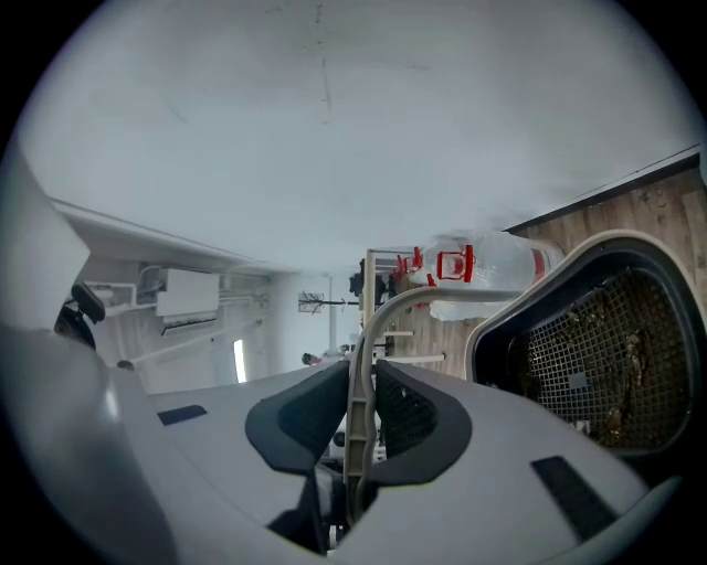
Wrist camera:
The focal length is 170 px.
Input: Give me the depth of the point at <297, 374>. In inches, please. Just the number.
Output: 3.3
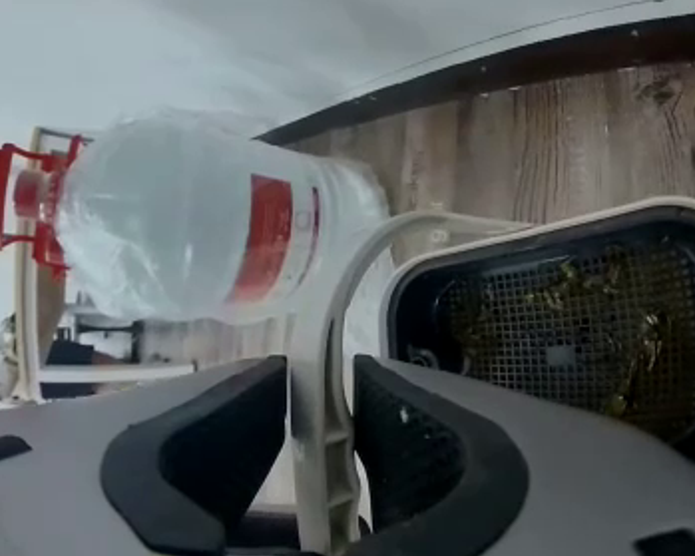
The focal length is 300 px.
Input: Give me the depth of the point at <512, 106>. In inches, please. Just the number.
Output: 12.2
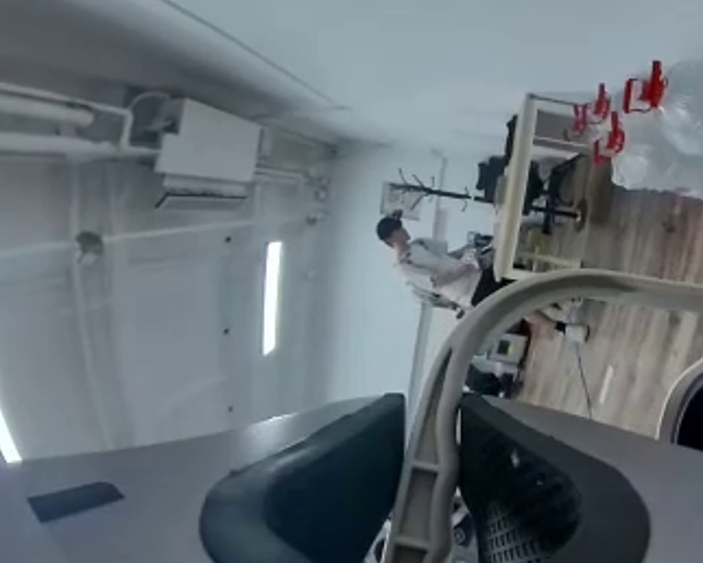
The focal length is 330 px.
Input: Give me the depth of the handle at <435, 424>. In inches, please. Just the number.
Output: 4.0
